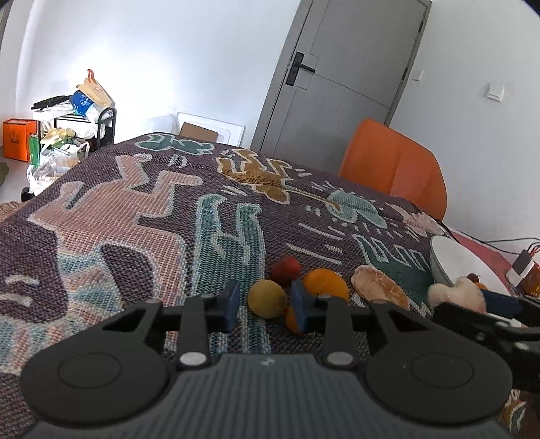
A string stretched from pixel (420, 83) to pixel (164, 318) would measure 180.9 cm.
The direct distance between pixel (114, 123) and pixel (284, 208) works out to 166.5 cm.
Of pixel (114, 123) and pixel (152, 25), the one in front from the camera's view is pixel (152, 25).
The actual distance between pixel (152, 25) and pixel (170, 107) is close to 61.2 cm.
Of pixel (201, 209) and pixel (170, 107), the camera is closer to pixel (201, 209).
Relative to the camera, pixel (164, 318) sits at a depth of 8.7 cm.
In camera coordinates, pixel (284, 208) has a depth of 30.5 cm.
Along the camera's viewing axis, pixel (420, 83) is 121.7 cm out.
